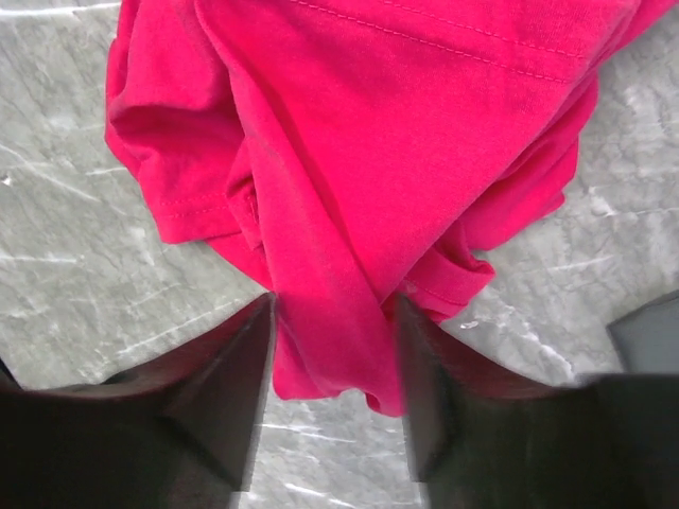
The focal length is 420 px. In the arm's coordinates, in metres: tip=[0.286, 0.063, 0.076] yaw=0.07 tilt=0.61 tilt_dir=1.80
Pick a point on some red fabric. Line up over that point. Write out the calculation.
Red fabric: at (345, 143)
Where the gripper would land: (332, 304)
Gap right in the picture ≈ 0.004 m
Gap up in the picture ≈ 0.056 m
Picture right, in the arm's axes = (cos(yaw), sin(yaw)) = (cos(0.07), sin(0.07)) = (0.998, 0.070)
Picture up, in the arm's axes = (-sin(yaw), cos(yaw)) = (-0.070, 0.998)
Move = gap right × picture right + gap up × picture up = 0.004 × (0.998, 0.070) + 0.056 × (-0.070, 0.998) = (0.000, 0.056) m
New position = tip + move = (0.286, 0.063) + (0.000, 0.056) = (0.286, 0.119) m
Distance to move = √(0.000² + 0.056²) = 0.056 m
Lined up before the move (within 0.02 m)? 0.056 ≥ 0.02, so no
